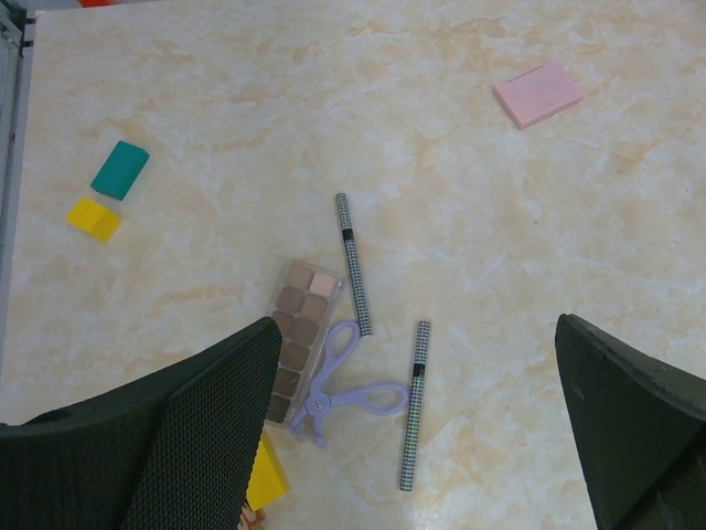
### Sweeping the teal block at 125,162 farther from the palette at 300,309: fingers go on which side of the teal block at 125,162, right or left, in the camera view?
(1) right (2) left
1

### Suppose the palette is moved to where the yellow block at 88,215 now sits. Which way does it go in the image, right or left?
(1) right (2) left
2

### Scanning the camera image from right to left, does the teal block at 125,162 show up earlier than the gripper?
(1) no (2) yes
1

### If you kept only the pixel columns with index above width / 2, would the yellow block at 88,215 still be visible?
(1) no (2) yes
1

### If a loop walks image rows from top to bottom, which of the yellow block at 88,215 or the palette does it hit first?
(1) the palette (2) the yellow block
2

